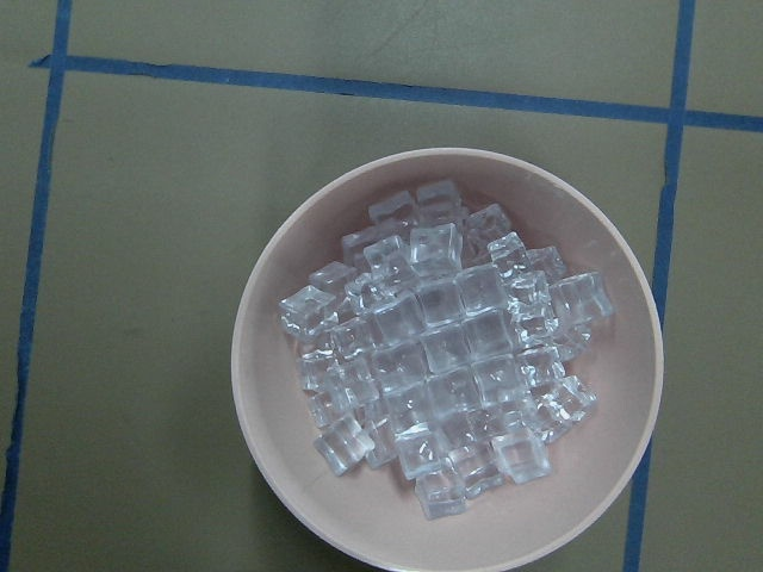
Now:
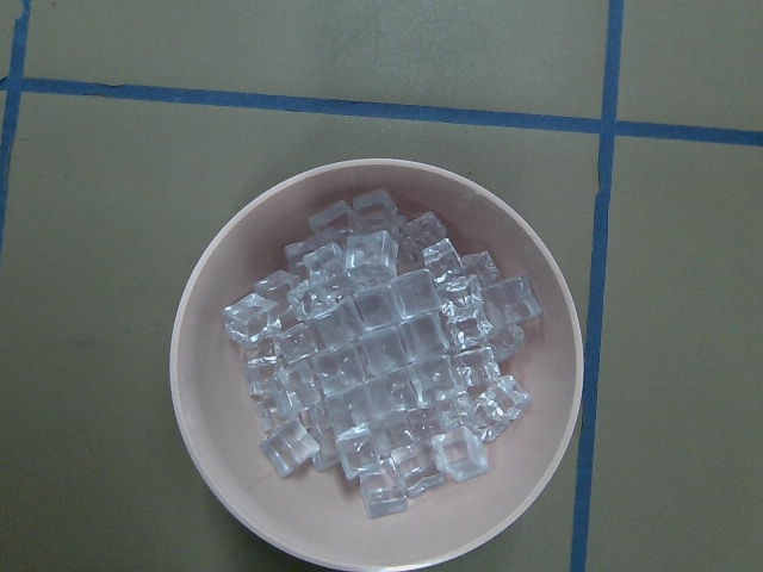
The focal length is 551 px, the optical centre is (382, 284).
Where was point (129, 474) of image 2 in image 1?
[174, 466]
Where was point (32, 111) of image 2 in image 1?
[76, 91]
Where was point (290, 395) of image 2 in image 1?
[346, 390]
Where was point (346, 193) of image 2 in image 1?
[411, 183]
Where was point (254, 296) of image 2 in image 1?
[310, 288]
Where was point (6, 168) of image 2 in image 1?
[49, 150]
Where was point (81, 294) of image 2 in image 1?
[126, 282]
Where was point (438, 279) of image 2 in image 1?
[504, 274]
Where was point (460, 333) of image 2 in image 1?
[524, 331]
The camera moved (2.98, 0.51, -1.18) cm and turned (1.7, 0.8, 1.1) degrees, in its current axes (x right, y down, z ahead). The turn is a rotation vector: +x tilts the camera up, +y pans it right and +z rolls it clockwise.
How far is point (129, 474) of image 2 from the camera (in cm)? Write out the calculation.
Match in image 1: (174, 466)
Lens distortion: small
With the camera's turn undone = (174, 466) rotated by (-1.7, -0.8, -1.1) degrees = (167, 489)
Disparity in x = 167 - 129 = 38 px
Pixels from centre = 167 - 382 = -215 px
Depth = (focal length * move right - pixels from centre * move ahead) / disparity = (551 * 2.98 - (-215) * (-1.18)) / 38 = (1641.98 - 253.7) / 38 = 1388.28 / 38 = 36.5 cm
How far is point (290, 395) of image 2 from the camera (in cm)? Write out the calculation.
Match in image 1: (346, 390)
Lens distortion: small
With the camera's turn undone = (346, 390) rotated by (-1.7, -0.8, -1.1) degrees = (340, 408)
Disparity in x = 340 - 290 = 50 px
Pixels from centre = 340 - 382 = -42 px
Depth = (focal length * move right - pixels from centre * move ahead) / disparity = (551 * 2.98 - (-42) * (-1.18)) / 50 = (1641.98 - 49.56) / 50 = 1592.42 / 50 = 31.8 cm
